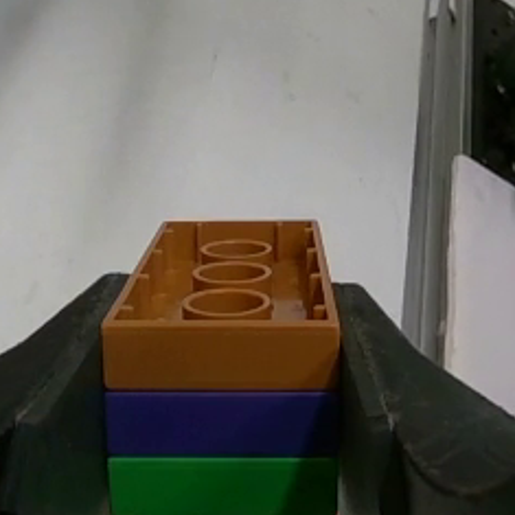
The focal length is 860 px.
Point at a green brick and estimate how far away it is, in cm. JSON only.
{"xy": [154, 489], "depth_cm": 11.9}
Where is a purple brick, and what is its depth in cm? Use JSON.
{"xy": [150, 424], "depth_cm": 11.6}
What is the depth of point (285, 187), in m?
0.511
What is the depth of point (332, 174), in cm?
53.7
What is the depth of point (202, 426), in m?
0.116
